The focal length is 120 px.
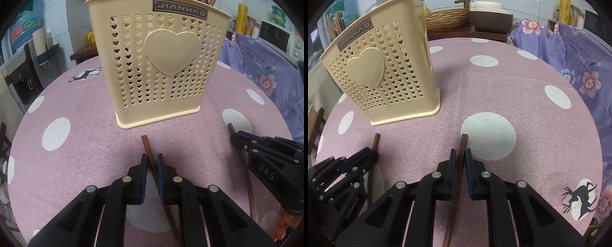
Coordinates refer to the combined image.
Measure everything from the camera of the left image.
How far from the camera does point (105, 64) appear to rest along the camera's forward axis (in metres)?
0.083

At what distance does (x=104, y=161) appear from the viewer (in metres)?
0.126

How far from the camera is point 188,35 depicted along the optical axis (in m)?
0.076

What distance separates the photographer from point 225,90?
0.752 ft

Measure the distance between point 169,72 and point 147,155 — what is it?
0.304 ft

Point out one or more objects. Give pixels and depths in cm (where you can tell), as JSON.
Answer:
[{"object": "cream heart-pierced utensil basket", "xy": [161, 66], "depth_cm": 9.9}, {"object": "dark wooden chopstick", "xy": [145, 141], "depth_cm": 14.2}, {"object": "water dispenser", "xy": [24, 76]}]

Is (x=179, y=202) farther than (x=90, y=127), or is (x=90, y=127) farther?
(x=90, y=127)

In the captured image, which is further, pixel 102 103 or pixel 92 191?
pixel 102 103

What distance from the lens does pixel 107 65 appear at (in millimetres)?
84

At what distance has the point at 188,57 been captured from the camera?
97mm

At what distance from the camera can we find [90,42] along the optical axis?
0.651 metres

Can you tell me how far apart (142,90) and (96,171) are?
0.344 feet

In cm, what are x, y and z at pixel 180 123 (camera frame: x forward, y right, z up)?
(16.2, 3.9, 0.5)

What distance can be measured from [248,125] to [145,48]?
0.693 ft

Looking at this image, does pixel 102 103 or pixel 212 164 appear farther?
pixel 102 103

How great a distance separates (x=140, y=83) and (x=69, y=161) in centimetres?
13.2

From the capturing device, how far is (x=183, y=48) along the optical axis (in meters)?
0.087

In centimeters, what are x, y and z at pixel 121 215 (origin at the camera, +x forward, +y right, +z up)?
(4.7, -1.6, -4.6)
